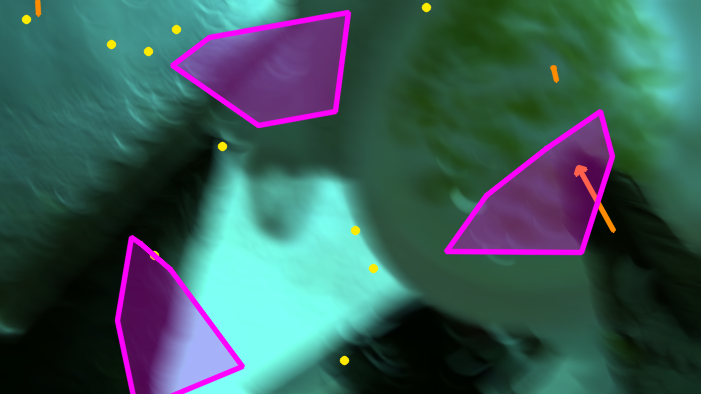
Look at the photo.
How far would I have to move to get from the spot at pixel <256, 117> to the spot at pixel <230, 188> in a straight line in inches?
1.3 inches.
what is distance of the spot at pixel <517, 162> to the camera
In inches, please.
7.1 inches.
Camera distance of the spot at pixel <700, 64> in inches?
6.4 inches.
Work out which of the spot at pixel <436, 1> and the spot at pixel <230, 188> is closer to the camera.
The spot at pixel <436, 1>.
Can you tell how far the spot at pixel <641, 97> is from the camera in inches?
6.7 inches.
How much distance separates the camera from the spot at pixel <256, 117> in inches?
7.2 inches.
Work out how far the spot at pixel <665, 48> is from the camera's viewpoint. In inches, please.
6.4 inches.
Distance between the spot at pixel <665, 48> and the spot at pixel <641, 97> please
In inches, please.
0.7 inches.
